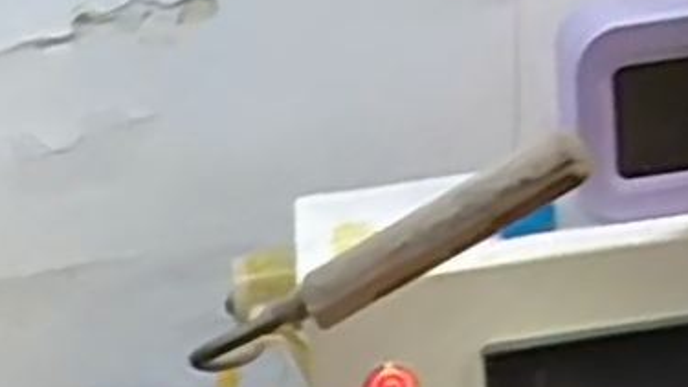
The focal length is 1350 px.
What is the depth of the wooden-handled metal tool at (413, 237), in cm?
41.6
